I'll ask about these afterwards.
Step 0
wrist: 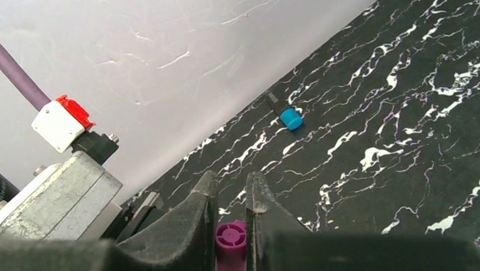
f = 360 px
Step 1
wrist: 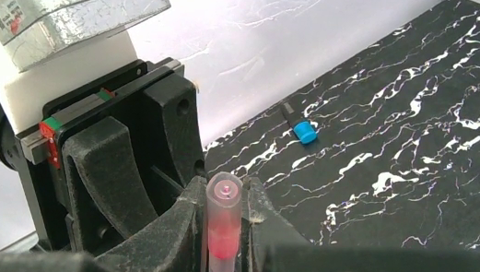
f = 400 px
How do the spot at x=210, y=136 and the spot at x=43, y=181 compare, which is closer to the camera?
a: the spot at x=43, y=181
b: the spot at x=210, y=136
a: the spot at x=43, y=181
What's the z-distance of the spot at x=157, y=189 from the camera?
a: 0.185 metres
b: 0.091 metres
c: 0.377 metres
a: 0.185 metres
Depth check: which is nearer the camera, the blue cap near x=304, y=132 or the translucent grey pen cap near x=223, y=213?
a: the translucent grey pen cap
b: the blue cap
a: the translucent grey pen cap
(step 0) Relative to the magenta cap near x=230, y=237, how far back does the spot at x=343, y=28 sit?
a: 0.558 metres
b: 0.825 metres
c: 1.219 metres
a: 0.558 metres
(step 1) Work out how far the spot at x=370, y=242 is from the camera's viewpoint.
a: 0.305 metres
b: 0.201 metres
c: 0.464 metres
c: 0.464 metres
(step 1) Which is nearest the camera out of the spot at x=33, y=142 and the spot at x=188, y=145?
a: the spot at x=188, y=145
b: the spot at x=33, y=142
b: the spot at x=33, y=142
